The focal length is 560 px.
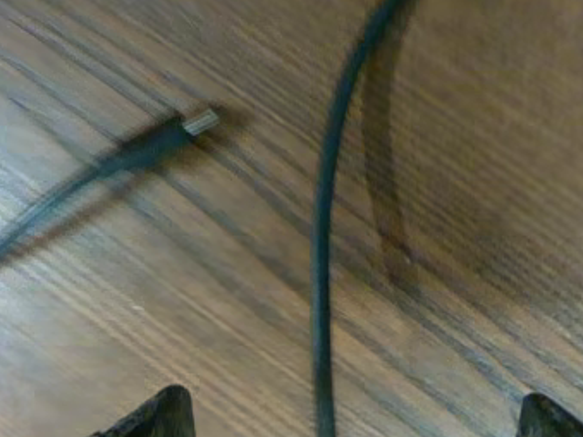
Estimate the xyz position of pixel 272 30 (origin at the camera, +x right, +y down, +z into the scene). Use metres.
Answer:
(-0.004, -0.044, 0.132)

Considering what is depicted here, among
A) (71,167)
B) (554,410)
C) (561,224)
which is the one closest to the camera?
(554,410)

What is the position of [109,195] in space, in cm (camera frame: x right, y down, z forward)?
(-4.3, -0.6, 14.0)

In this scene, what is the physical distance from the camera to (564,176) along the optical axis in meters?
0.119

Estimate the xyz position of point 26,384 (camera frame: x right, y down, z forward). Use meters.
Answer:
(-0.064, 0.040, 0.144)

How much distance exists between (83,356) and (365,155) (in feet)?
0.273

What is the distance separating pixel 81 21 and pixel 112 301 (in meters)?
0.068

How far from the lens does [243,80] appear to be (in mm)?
133

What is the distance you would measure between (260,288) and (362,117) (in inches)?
1.82

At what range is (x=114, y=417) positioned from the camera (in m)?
0.140

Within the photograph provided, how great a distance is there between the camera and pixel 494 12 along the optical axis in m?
0.122

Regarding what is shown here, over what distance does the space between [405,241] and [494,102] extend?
0.038 meters

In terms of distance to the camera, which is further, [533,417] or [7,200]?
[7,200]

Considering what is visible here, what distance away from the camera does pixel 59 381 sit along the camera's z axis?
0.143 m

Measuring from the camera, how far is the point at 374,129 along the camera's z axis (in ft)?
0.418

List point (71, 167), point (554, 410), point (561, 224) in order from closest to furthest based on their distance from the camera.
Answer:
point (554, 410)
point (561, 224)
point (71, 167)

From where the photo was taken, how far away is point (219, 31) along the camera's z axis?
134 millimetres

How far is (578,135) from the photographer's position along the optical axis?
0.388ft

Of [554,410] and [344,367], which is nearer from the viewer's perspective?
[554,410]

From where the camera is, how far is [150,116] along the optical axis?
0.138m

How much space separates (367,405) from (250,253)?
44 mm

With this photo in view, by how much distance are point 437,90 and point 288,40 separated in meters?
0.037

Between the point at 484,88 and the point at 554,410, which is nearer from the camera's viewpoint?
the point at 554,410
